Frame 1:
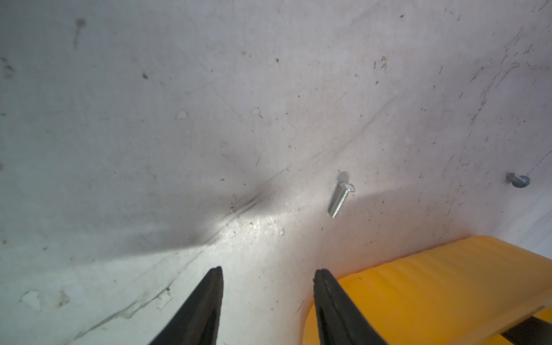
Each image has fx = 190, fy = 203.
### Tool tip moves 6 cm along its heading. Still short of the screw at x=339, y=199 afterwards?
nope

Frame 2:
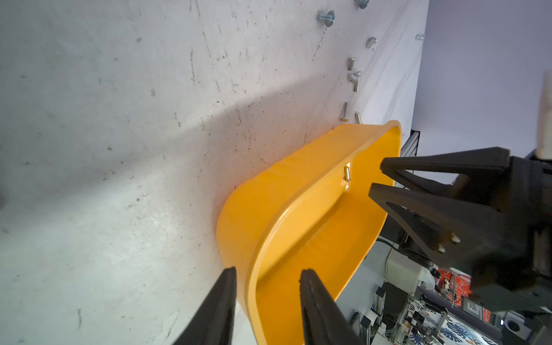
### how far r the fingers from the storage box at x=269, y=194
about 5.5 cm

